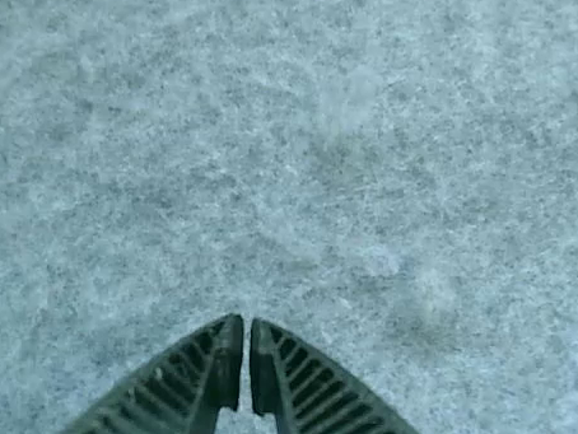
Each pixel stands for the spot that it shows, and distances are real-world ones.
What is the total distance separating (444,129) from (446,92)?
0.045 ft

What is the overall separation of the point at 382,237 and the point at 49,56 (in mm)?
120

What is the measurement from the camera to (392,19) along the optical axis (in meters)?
0.196

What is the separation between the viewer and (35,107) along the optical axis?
0.585ft

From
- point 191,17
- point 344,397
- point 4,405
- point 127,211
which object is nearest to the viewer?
point 344,397

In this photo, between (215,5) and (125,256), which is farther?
(215,5)

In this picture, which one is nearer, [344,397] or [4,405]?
[344,397]

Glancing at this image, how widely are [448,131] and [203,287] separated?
0.294 feet

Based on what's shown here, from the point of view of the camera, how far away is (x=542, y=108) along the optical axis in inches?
7.29

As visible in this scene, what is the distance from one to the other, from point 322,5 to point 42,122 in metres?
0.099

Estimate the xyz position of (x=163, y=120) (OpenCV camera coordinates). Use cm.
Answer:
(-3.9, -3.0, 17.8)

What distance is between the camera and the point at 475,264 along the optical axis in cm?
16.6

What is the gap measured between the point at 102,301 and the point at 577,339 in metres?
0.132

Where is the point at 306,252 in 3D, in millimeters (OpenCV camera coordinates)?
(5, 10, 165)

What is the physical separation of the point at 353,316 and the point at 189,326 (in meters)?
0.045

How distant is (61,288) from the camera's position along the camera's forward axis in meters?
0.159

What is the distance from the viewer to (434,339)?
15.8cm

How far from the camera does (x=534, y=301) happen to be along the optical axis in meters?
0.164

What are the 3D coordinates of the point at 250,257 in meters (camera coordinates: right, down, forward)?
(-0.011, 0.012, 0.164)

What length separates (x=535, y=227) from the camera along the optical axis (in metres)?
0.171

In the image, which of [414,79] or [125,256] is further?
[414,79]

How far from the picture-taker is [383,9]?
0.198 metres

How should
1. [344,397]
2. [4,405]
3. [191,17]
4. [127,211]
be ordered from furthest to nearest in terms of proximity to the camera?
[191,17]
[127,211]
[4,405]
[344,397]
